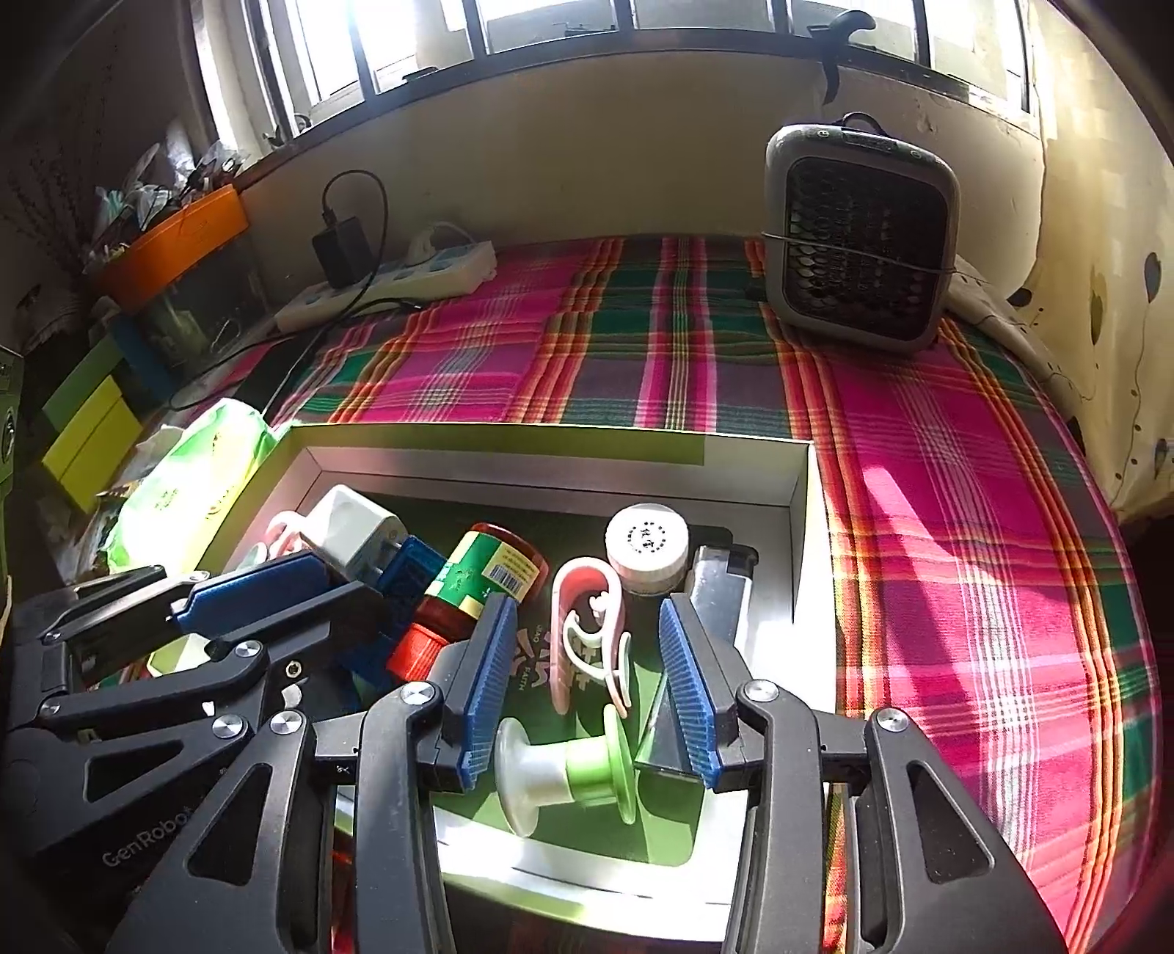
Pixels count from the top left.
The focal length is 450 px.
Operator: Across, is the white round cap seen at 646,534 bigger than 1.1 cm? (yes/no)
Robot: Yes.
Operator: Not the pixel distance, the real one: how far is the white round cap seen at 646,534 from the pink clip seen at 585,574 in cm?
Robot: 2.3 cm.
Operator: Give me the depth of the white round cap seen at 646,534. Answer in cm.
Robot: 14.4 cm.
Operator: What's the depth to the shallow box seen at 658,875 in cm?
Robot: 9.1 cm.
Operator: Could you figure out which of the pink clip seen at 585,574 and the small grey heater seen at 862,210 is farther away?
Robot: The small grey heater.
